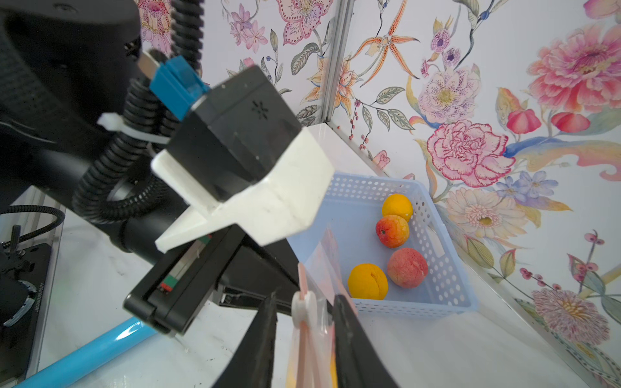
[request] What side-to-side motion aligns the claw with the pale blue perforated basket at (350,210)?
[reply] 108 millimetres right
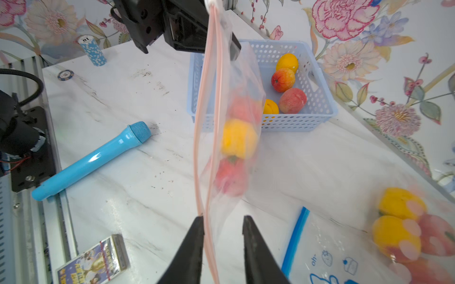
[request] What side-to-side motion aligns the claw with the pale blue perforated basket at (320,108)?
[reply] 248 millimetres right
